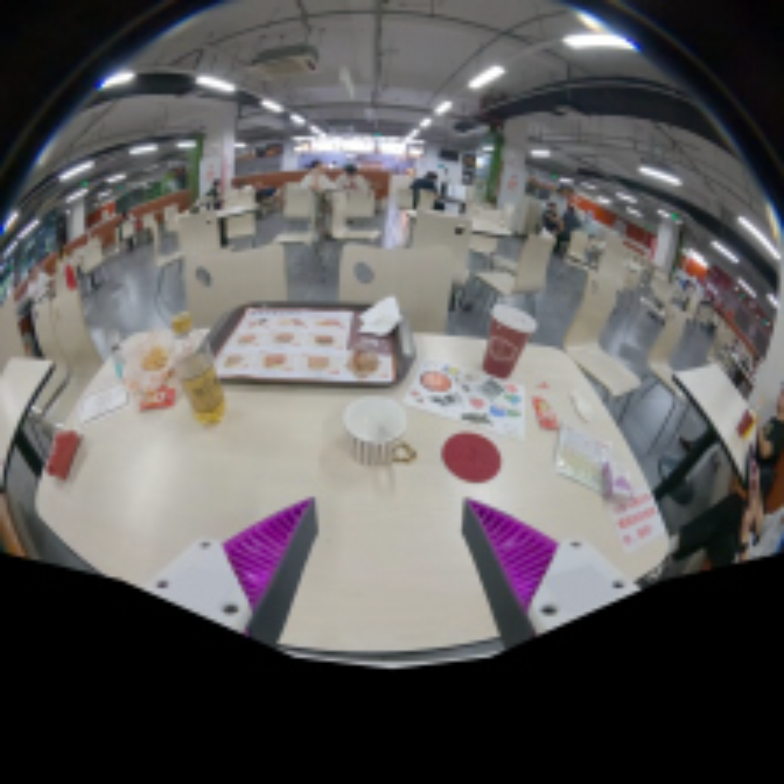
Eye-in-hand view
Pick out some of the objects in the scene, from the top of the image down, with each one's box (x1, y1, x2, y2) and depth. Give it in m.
- beige chair: [276, 182, 315, 245]; 3.156 m
- beige chair: [410, 210, 472, 290]; 1.621 m
- beige chair: [178, 210, 220, 256]; 1.782 m
- beige chair: [472, 234, 556, 312]; 1.794 m
- beige chair: [340, 245, 455, 332]; 0.888 m
- beige chair: [186, 245, 287, 329]; 0.788 m
- beige chair: [564, 273, 640, 399]; 1.417 m
- white crumpled napkin: [360, 298, 402, 336]; 0.666 m
- brown serving tray: [206, 301, 416, 388]; 0.591 m
- red paper cup: [483, 304, 536, 378]; 0.523 m
- sticker sheet: [217, 308, 396, 385]; 0.593 m
- clear plastic packet: [122, 329, 175, 399]; 0.469 m
- sticker sheet: [402, 360, 525, 441]; 0.550 m
- white striped cup: [343, 396, 416, 466]; 0.423 m
- sticker sheet: [556, 424, 612, 494]; 0.450 m
- red round coaster: [441, 434, 500, 483]; 0.440 m

